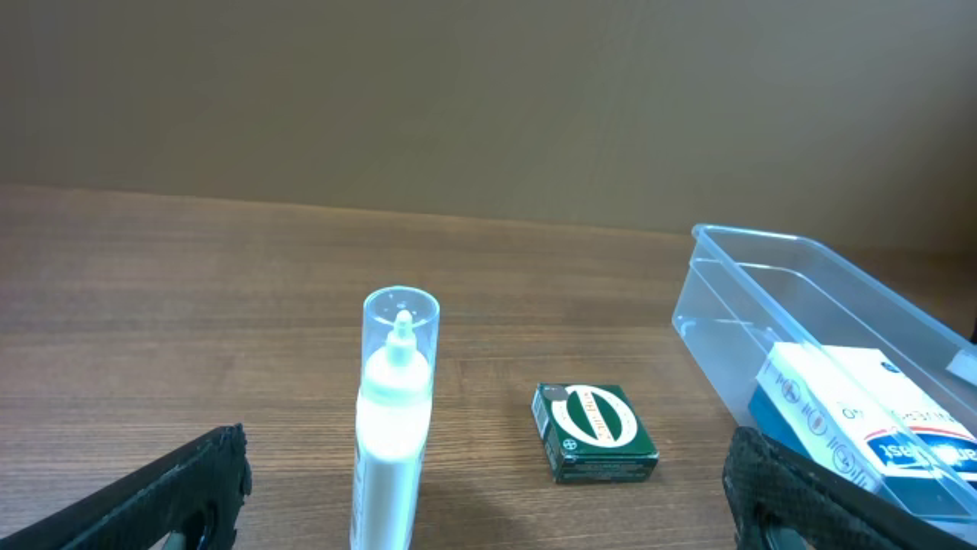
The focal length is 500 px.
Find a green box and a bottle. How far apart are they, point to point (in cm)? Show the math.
Green box: at (599, 443), depth ≈ 30.2 cm
Bottle: at (385, 434), depth ≈ 18.0 cm
Offset in the image plane ≈ 11.4 cm
Depth offset = 30.2 - 18.0 = 12.2 cm
Straight-line distance = √(offset in the image plane² + depth offset²) = √(11.4² + 12.2²) = 16.7 cm
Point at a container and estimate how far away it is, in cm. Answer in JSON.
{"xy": [832, 304], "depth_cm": 43.8}
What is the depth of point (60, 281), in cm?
39.0
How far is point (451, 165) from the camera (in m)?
0.60
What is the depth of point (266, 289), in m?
0.43
